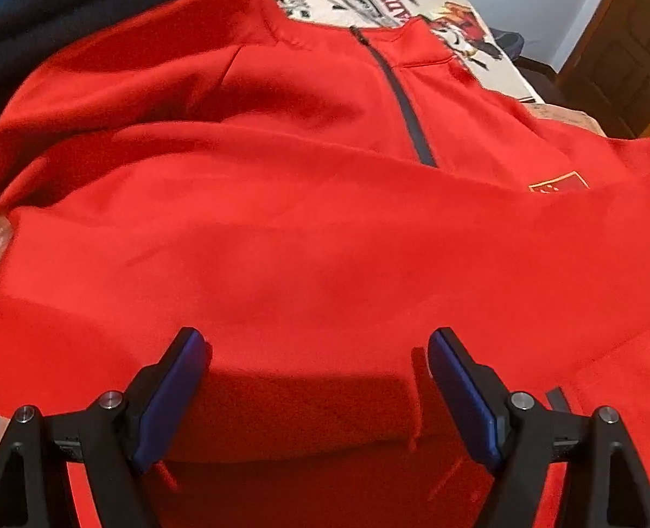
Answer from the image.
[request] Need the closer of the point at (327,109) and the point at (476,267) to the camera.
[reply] The point at (476,267)
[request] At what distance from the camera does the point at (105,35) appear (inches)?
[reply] 4.4 inches
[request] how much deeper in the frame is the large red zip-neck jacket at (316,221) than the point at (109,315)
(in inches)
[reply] 1.9 inches
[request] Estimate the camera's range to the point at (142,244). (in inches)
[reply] 5.2 inches
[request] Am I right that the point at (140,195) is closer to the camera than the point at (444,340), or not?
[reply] No
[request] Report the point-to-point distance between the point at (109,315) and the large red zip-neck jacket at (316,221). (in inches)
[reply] 4.1 inches
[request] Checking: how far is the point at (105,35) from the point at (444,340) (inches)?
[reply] 8.2 inches
